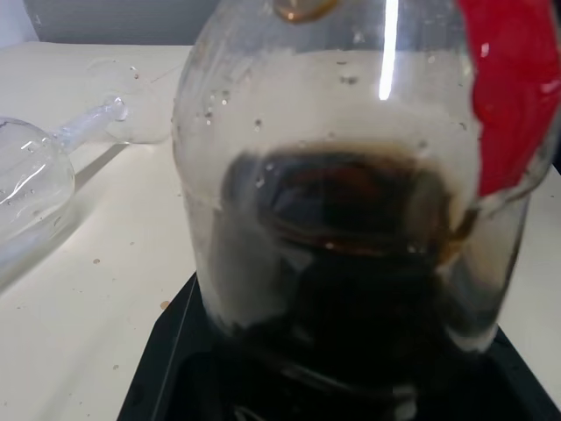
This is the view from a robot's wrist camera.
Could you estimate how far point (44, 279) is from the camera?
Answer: Roughly 19.0 cm.
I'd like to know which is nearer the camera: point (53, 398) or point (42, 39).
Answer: The closer one is point (53, 398).
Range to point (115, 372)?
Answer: Depth: 14.8 cm.
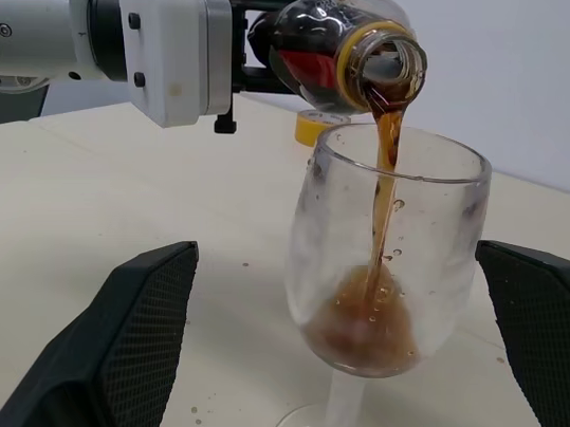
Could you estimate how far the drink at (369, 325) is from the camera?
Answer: Roughly 15.3 cm.
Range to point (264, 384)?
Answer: Depth: 26.7 cm.
